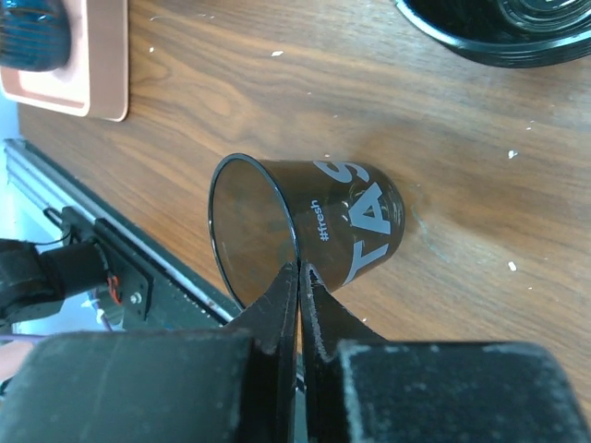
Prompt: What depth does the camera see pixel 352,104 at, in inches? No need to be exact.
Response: Roughly 10 inches.

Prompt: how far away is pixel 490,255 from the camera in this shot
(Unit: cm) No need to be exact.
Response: It's roughly 22 centimeters from the lens.

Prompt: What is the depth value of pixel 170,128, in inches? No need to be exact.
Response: Estimated at 14 inches.

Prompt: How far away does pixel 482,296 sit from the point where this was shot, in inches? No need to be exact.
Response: It's roughly 9 inches from the lens.

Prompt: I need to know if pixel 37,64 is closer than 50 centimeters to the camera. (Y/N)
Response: Y

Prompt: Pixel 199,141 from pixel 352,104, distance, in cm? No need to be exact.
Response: Roughly 16 centimeters.

